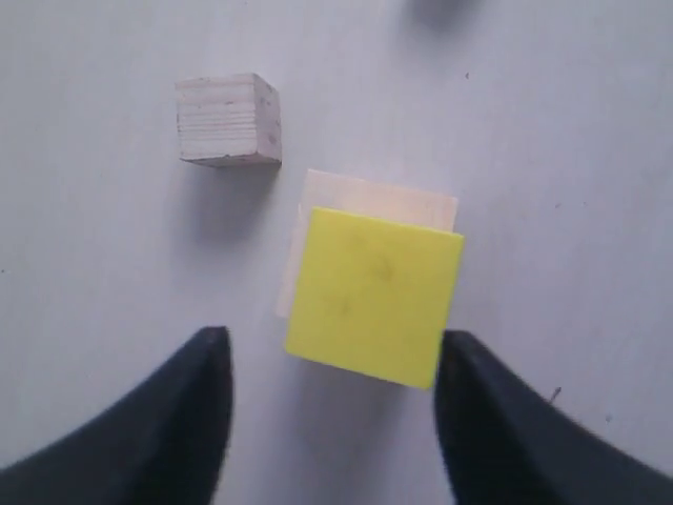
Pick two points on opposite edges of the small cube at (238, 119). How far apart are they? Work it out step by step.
True span ≈ 6.4 cm
Endpoints: (177, 124), (279, 117)
Span in pixels = √((279 − 177)² + (124 − 117)²) = 102 px
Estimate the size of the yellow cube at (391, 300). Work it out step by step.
True span ≈ 5.8 cm
Endpoints: (298, 280), (448, 313)
Span in pixels = √((448 − 298)² + (313 − 280)²) = 154 px
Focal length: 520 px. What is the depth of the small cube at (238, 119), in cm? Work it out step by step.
Depth = focal length × true span / span in pixels = 520 × 6.4 / 102 = 32.6 cm
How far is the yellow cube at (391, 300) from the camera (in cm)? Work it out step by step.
Depth = focal length × true span / span in pixels = 520 × 5.8 / 154 = 19.6 cm
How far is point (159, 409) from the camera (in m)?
0.08
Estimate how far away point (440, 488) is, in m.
0.33
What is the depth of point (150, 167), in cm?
36.7
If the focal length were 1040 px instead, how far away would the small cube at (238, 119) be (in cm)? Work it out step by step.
Depth = focal length × true span / span in pixels = 1040 × 6.4 / 102 = 65.3 cm
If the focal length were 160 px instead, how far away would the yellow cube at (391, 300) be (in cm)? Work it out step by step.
Depth = focal length × true span / span in pixels = 160 × 5.8 / 154 = 6.0 cm
